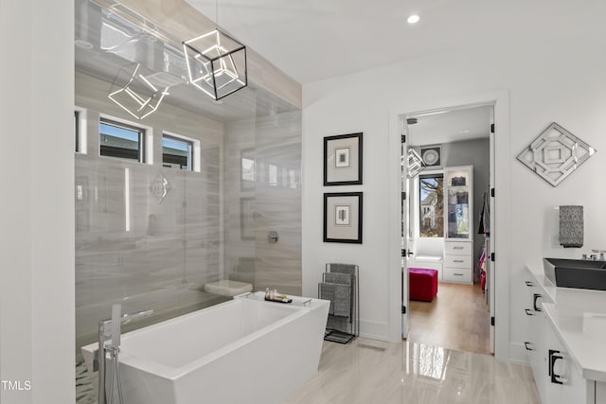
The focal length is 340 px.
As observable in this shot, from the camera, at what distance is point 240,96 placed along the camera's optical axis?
3.47 metres

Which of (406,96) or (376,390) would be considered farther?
(406,96)

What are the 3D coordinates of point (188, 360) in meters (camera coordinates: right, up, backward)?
(-0.83, -1.15, -2.50)

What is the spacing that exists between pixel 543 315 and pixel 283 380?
1746 millimetres

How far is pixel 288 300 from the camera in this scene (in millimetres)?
3023

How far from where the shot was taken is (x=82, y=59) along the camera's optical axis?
2.11m

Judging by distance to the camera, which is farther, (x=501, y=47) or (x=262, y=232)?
(x=262, y=232)

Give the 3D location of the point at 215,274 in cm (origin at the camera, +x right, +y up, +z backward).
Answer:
(-80, -67, -317)

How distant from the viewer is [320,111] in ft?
13.6

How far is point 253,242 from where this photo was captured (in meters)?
3.73

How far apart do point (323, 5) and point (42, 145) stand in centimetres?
220

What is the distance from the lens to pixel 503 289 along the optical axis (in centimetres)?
315

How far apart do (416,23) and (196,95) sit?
1.97 m

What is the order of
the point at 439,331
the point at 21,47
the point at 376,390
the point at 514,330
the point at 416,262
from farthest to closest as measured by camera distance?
the point at 416,262
the point at 439,331
the point at 514,330
the point at 376,390
the point at 21,47

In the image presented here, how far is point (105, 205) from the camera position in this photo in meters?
2.22

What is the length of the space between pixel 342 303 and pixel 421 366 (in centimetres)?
98

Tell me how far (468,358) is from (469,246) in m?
3.78

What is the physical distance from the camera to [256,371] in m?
2.16

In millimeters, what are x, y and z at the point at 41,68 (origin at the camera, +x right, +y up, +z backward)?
(-1041, 531, -1371)

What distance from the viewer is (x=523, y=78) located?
10.2 feet

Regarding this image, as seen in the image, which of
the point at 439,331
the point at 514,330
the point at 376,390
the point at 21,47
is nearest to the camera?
the point at 21,47

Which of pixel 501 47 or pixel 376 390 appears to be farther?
pixel 501 47

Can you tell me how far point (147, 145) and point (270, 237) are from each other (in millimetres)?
1947
